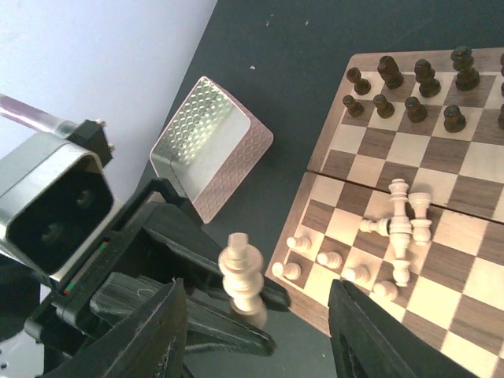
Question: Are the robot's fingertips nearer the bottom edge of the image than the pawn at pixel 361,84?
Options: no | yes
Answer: yes

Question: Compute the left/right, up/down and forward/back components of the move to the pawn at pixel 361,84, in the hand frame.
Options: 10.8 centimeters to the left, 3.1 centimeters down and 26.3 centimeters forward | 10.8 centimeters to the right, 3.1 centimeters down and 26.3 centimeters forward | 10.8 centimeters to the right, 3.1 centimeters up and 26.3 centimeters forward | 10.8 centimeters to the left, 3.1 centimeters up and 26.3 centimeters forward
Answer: 10.8 centimeters to the right, 3.1 centimeters up and 26.3 centimeters forward

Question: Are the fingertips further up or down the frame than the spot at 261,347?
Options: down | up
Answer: up

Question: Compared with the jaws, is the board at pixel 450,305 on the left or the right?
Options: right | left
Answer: right

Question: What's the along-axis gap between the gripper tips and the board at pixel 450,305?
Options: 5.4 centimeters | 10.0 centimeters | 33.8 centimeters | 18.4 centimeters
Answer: 10.0 centimeters

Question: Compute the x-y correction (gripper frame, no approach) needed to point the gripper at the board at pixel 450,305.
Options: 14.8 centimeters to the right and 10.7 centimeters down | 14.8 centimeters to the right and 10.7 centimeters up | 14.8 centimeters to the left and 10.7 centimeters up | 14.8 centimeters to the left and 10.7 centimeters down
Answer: 14.8 centimeters to the right and 10.7 centimeters down

